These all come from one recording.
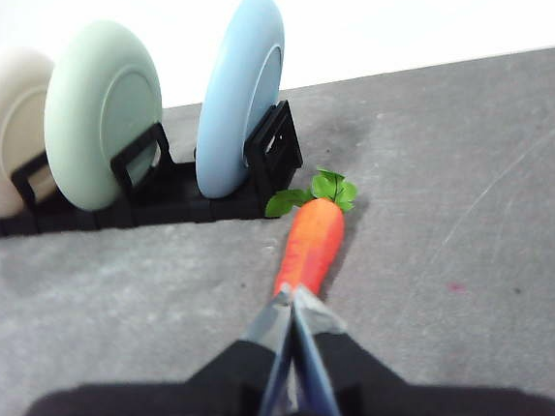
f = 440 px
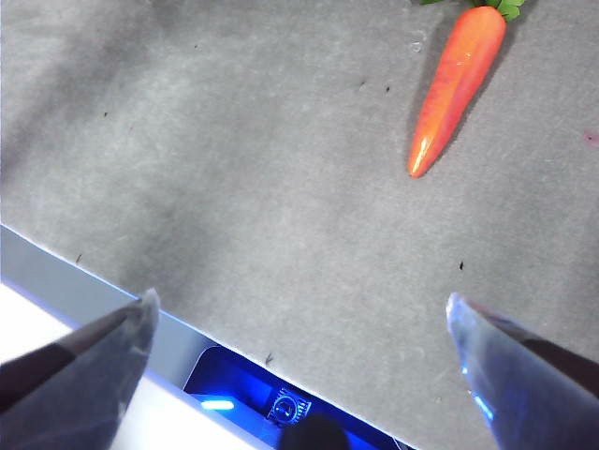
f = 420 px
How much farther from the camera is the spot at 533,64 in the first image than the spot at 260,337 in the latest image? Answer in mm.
255 mm
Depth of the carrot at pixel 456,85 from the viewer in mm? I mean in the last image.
322 mm
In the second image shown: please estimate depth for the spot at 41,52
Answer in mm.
512 mm
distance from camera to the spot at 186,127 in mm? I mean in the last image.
416 mm
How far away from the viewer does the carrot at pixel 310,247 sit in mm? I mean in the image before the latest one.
321 mm
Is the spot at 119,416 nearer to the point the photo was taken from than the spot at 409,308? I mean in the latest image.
yes
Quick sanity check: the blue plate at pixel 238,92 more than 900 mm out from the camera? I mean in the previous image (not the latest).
no
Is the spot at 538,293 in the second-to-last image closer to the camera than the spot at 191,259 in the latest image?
yes
